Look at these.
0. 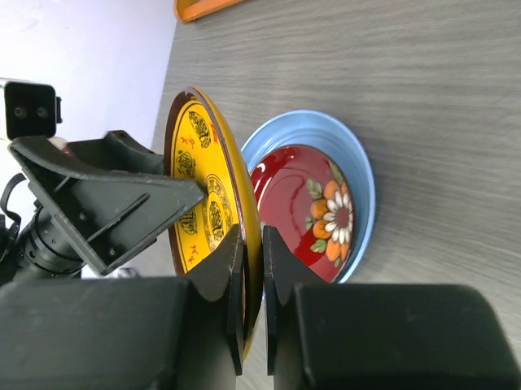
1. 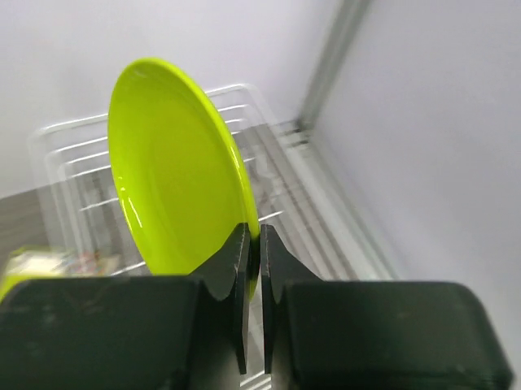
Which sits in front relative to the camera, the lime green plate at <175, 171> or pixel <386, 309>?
pixel <386, 309>

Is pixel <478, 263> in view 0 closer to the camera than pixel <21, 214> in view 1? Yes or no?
yes

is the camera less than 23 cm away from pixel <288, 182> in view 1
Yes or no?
no

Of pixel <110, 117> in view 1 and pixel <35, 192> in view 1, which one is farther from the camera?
pixel <35, 192> in view 1

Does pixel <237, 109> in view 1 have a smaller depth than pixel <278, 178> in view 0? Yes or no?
no

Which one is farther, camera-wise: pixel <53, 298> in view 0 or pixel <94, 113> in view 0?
pixel <94, 113> in view 0

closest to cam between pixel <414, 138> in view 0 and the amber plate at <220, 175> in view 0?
the amber plate at <220, 175> in view 0

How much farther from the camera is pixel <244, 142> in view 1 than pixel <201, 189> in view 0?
39.5 cm

